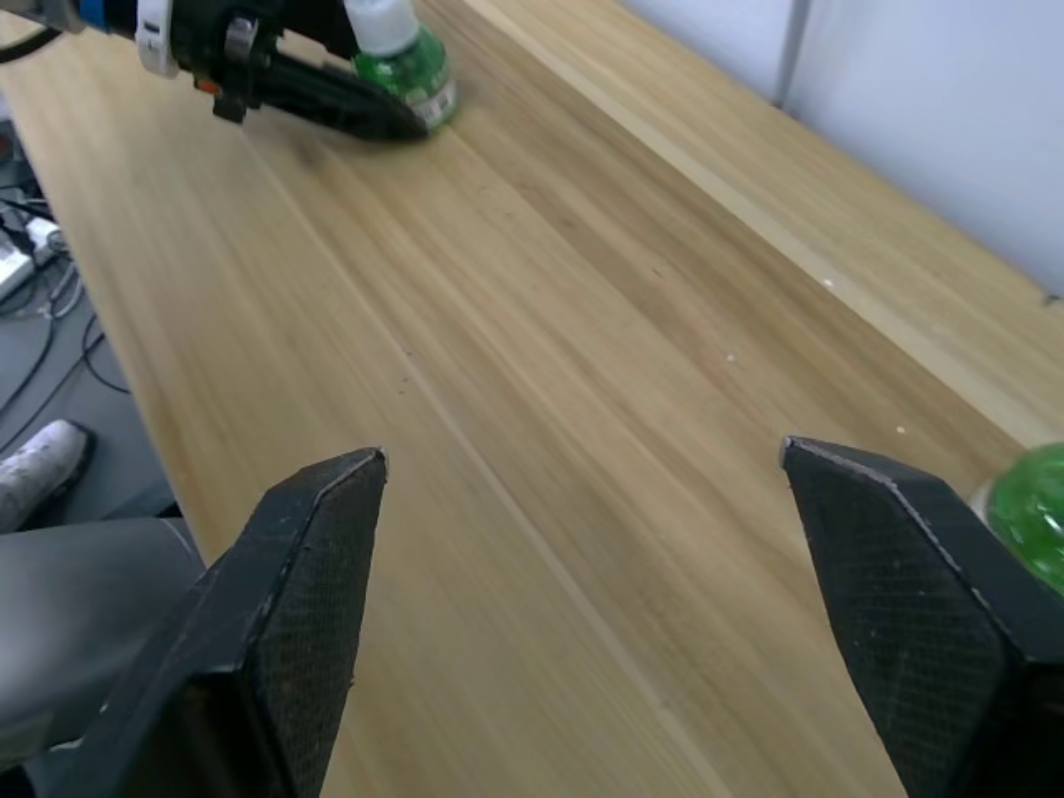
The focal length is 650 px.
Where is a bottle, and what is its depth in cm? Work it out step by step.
Pixel: (404, 59)
Edge pixels: (369, 81), (432, 35)
Apparent size = sqrt((432 - 369)**2 + (81 - 35)**2) = 78 px
Actual size ~ 3.6 cm
Depth = focal length * actual size / apparent size = 650 * 3.6 / 78 = 30.0 cm
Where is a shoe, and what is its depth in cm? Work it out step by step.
Pixel: (50, 461)
Edge pixels: (18, 450), (56, 496)
Apparent size = sqrt((56 - 18)**2 + (496 - 450)**2) = 60 px
Actual size ~ 8.4 cm
Depth = focal length * actual size / apparent size = 650 * 8.4 / 60 = 91.0 cm
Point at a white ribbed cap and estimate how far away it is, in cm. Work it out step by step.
Pixel: (386, 25)
Edge pixels: (353, 28), (419, 28)
Apparent size = 419 - 353 = 66 px
Actual size ~ 2.9 cm
Depth = focal length * actual size / apparent size = 650 * 2.9 / 66 = 28.6 cm
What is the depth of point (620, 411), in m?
0.243
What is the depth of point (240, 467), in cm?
25.8
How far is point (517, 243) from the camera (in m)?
0.287
